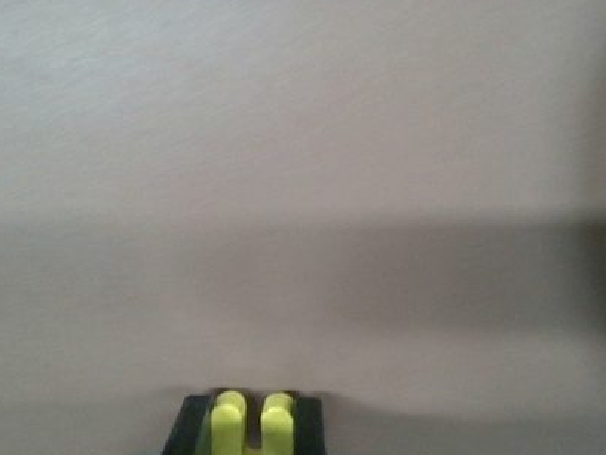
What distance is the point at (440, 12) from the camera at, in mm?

147 mm

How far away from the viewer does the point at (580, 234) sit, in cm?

15.1 cm

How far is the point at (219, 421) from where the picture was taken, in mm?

148 mm

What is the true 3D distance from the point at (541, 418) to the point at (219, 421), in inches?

3.5 in

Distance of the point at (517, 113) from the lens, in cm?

14.9 cm

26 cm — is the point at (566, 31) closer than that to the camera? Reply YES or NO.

YES

